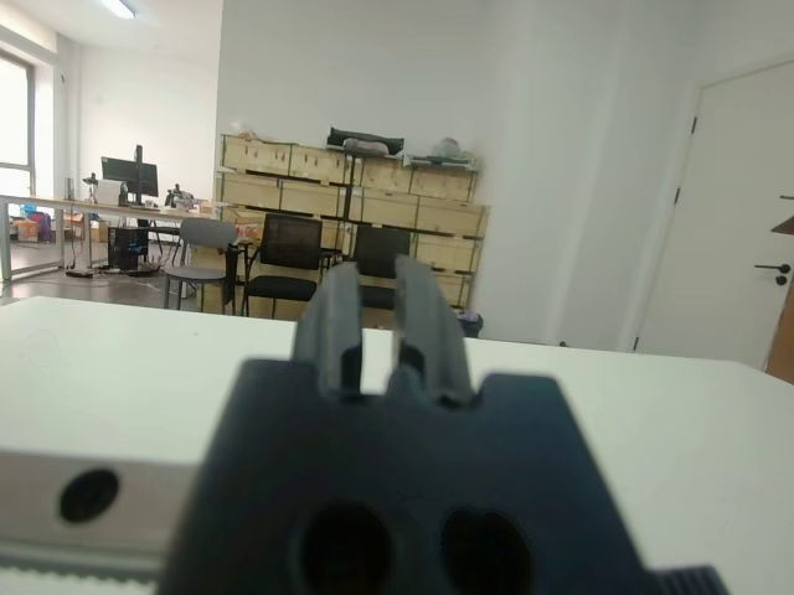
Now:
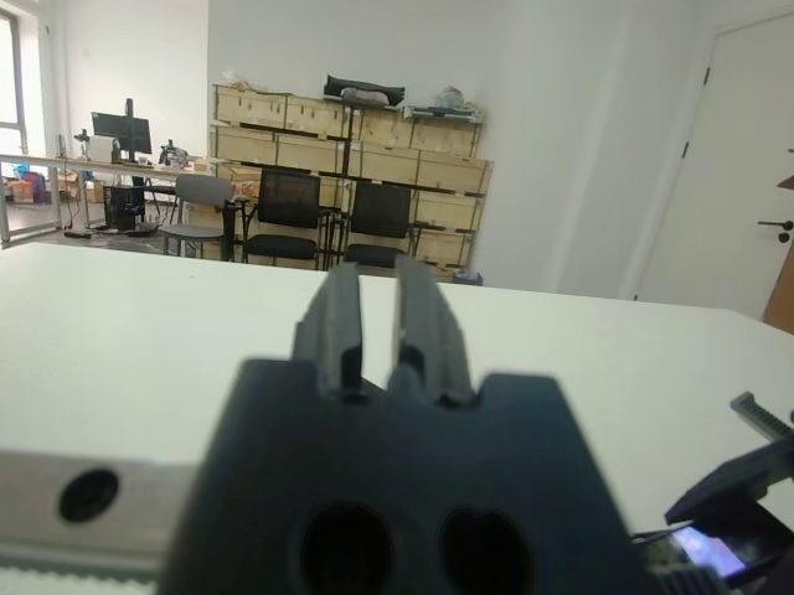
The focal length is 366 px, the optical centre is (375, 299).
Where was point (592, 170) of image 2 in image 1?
[586, 215]
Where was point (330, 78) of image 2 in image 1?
[333, 130]
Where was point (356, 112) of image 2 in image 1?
[358, 160]
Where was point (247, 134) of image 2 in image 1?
[252, 180]
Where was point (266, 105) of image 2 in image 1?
[271, 154]
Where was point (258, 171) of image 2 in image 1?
[262, 215]
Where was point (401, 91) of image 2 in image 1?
[400, 141]
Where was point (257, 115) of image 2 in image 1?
[262, 163]
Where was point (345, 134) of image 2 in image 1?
[347, 180]
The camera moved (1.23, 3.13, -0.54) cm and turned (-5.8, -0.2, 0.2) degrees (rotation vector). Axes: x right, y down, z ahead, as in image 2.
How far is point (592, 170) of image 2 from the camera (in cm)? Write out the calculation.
Same point in image 1: (586, 215)
Lens distortion: small
Corrected for the turn = (586, 215) rotated by (5.8, 0.2, -0.2) degrees = (594, 174)
Parallax in y = 174 − 170 = 4 px, too small to triangulate
Depth by eye ≈ 263.0 cm
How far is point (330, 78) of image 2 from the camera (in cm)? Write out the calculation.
Same point in image 1: (333, 130)
Lens distortion: small
Corrected for the turn = (333, 130) rotated by (5.8, 0.2, -0.2) degrees = (331, 83)
Parallax in y = 83 − 78 = 5 px, too small to triangulate
Depth by eye ≈ 269.4 cm
